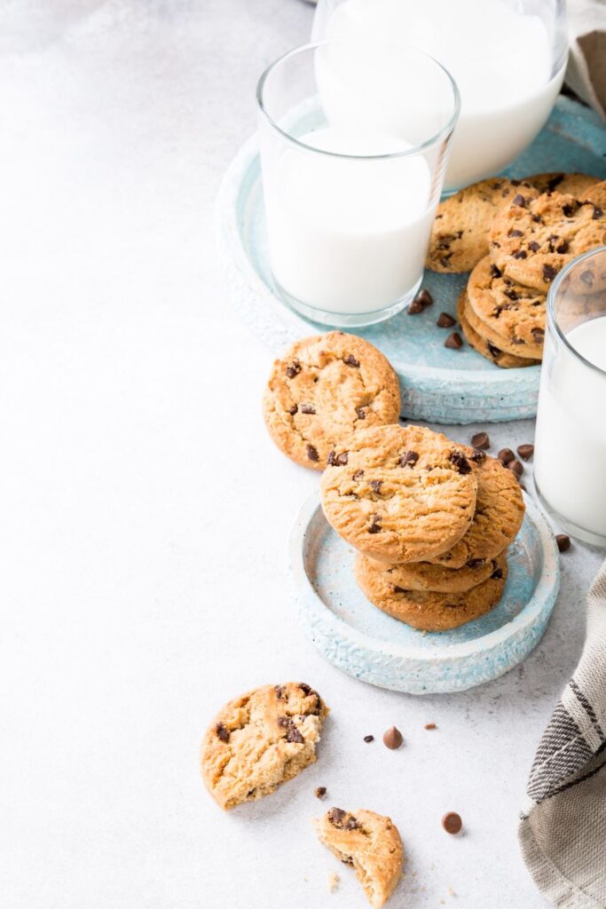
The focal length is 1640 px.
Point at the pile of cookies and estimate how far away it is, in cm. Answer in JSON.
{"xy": [423, 522], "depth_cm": 61.8}
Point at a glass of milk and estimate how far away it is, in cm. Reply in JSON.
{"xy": [352, 176], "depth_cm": 71.5}
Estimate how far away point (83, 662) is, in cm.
65.6
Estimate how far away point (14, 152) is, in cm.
87.2
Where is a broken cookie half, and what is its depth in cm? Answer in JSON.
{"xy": [261, 742], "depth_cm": 62.5}
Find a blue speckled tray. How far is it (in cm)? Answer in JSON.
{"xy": [412, 646], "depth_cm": 64.1}
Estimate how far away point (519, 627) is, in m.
0.642
